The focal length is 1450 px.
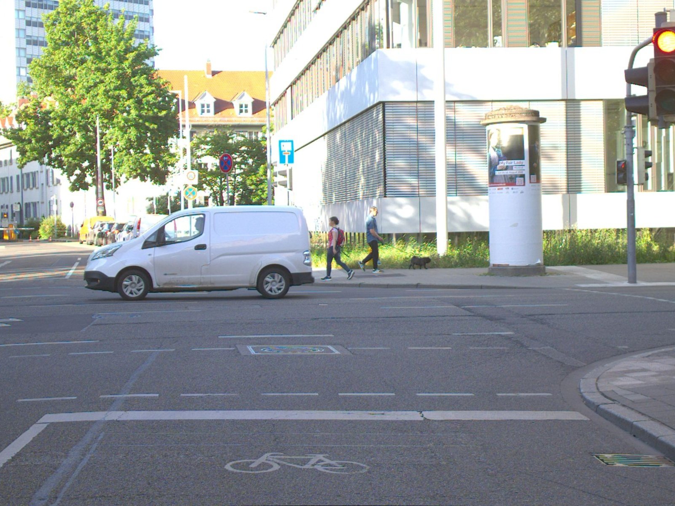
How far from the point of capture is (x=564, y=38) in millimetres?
52070

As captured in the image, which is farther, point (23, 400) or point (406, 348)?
point (406, 348)

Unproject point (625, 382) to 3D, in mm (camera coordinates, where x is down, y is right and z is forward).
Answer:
(1224, 2736, 13765)

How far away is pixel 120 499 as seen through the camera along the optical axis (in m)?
8.10

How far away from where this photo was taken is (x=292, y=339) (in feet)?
59.6

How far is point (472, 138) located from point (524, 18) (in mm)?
4289

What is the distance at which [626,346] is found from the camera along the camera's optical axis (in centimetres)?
1733

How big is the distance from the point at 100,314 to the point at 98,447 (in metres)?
13.8

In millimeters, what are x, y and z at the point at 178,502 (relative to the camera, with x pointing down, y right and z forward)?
(1372, -878, 7996)

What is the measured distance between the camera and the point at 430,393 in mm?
13080

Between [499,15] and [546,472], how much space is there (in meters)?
44.5

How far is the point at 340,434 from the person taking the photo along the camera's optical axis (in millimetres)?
10583

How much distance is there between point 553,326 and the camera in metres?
20.0

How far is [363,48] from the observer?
55.2m

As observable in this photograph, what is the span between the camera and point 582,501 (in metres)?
8.19

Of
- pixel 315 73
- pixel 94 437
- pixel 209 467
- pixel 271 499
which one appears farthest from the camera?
pixel 315 73

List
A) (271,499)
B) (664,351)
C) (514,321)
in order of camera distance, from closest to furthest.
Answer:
(271,499) < (664,351) < (514,321)

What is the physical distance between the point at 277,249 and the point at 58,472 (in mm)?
19430

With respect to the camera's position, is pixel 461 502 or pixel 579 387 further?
pixel 579 387

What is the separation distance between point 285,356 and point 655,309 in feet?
29.4

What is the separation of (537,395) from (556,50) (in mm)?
35747

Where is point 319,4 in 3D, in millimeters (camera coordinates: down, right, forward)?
(-12231, -867, 71564)
